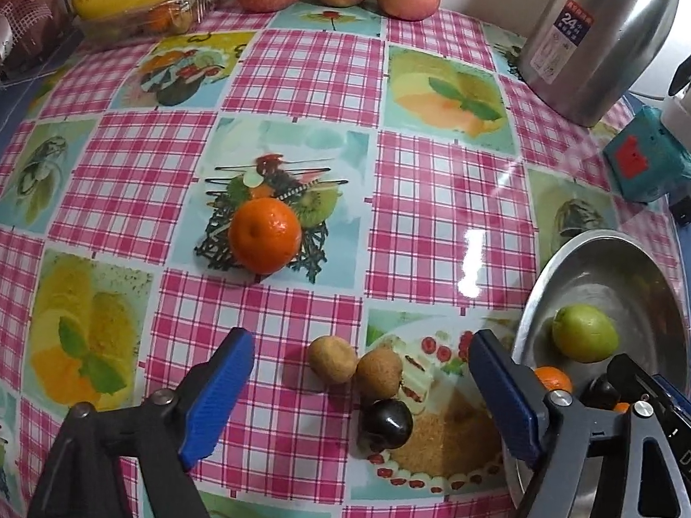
estimated width of the orange (inches)	1.6
sensor-to-dark plum distance (inches)	5.4
